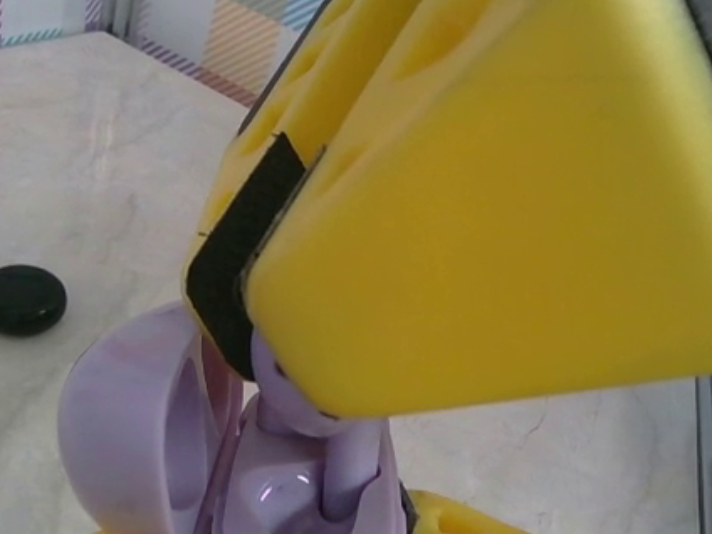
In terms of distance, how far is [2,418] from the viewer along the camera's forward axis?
1.021 ft

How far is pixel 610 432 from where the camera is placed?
18.86 inches

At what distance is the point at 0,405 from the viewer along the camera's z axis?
1.039 ft

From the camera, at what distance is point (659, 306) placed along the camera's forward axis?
0.157 ft

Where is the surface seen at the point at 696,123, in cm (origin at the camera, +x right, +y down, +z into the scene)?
(2.1, -0.9, 4.3)

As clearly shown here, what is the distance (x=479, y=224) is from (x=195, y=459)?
41mm

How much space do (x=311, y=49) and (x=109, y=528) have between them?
0.218 ft

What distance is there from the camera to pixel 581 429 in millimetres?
471

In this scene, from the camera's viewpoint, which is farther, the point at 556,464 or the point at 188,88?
the point at 188,88

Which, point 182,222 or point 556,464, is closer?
point 556,464

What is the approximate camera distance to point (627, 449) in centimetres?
47.0

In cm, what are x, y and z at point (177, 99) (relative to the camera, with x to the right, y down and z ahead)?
(-18.3, -17.1, 66.7)

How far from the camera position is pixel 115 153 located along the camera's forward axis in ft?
1.784

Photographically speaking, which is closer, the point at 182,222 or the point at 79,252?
the point at 79,252

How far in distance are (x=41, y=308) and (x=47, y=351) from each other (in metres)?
0.025

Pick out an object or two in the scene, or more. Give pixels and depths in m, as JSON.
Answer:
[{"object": "black round case", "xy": [22, 301], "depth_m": 0.353}, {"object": "lavender earbud", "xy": [348, 467], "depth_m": 0.073}]

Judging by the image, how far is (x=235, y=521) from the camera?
0.211 ft

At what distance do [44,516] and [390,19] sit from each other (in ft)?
0.924
